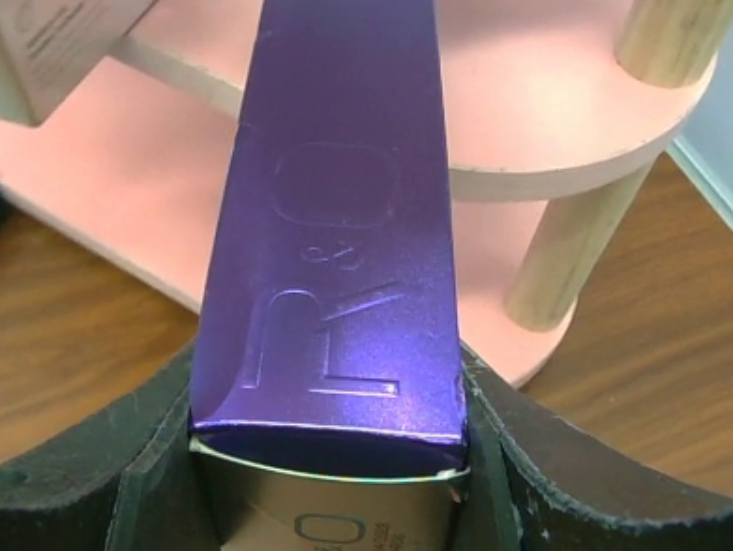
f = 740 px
**The long purple box near (332, 150) is how far from the camera? Answer in inches.**
5.4 in

**Is pixel (100, 400) less than 20 in out from the lens?**
yes

**How far does pixel (4, 430) sit from the long purple box near (332, 150)? Answer in inches.**
11.8 in

**From where this photo was taken, how far away is pixel (396, 152)? Answer in inches.**
5.4 in

**So how far away from us is pixel (216, 300) in this picture? Answer in inches.**
4.5 in

**I need to know: is pixel (312, 482) nearer the camera than pixel (533, 162) is?**
yes

